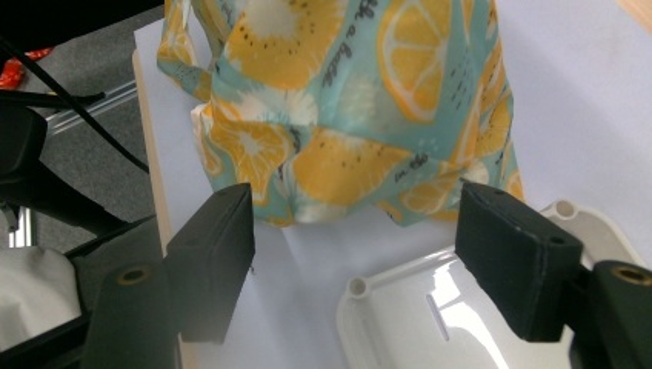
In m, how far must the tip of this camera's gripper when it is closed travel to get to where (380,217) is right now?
0.190

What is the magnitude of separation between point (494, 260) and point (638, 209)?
27.9 centimetres

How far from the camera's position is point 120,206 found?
3.717 ft

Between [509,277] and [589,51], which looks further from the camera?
[589,51]

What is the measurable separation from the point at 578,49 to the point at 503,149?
0.647 ft

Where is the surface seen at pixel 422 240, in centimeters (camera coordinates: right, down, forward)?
(8.2, 4.8, 28.4)

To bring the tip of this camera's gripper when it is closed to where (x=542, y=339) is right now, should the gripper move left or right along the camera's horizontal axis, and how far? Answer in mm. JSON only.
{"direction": "right", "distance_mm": 39}

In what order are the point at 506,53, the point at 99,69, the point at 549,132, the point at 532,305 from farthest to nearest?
the point at 99,69 > the point at 506,53 > the point at 549,132 > the point at 532,305

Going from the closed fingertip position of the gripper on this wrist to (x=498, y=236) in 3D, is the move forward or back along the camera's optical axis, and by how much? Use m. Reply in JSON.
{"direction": "back", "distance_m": 0.031}

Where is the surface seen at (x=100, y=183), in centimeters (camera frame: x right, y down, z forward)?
(-79.9, -0.1, 118.1)

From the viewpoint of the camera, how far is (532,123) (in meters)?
0.307

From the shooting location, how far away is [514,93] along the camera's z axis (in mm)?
320

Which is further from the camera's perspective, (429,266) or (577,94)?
(577,94)

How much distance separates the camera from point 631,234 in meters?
0.262

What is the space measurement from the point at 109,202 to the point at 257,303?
1098 mm

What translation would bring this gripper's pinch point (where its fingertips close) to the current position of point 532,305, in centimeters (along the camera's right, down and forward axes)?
(3.6, 2.0, -4.1)

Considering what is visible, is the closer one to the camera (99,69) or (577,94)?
(577,94)

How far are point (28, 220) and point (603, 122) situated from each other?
1497 mm

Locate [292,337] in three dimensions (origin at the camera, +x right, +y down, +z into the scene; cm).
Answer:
(-2.7, 12.7, 27.5)

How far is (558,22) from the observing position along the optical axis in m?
0.340

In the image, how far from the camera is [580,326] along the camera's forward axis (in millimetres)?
67

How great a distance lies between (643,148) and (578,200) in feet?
0.243

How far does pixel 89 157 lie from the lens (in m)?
1.229

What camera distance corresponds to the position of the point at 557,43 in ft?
1.088

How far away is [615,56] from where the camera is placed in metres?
0.317

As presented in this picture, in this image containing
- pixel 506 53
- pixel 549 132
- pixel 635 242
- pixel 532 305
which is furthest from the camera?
pixel 506 53

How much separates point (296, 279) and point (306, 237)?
0.123 feet
